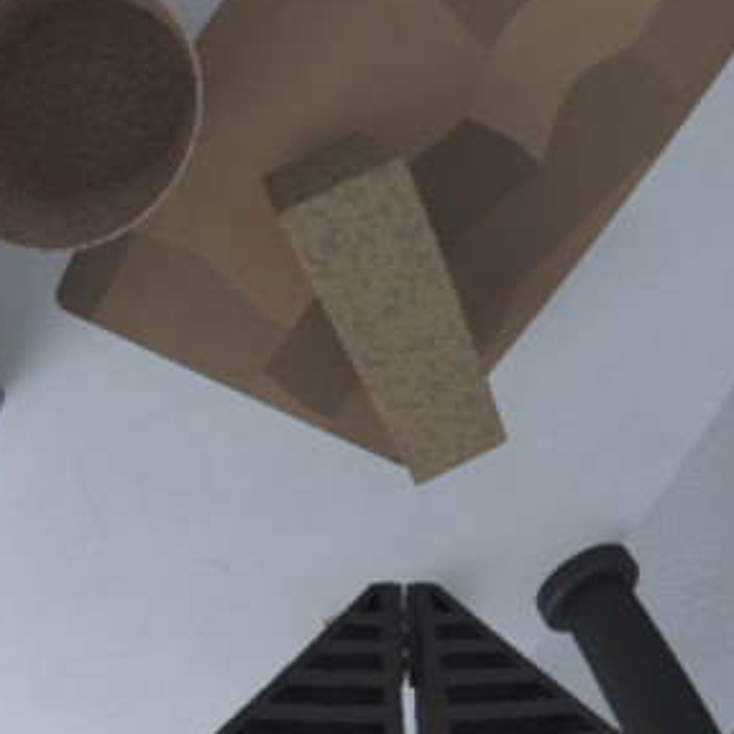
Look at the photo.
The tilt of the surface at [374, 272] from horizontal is 0°.
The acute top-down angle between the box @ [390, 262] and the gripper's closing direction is 66°.
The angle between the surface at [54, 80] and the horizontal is 0°.
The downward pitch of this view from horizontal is 57°.
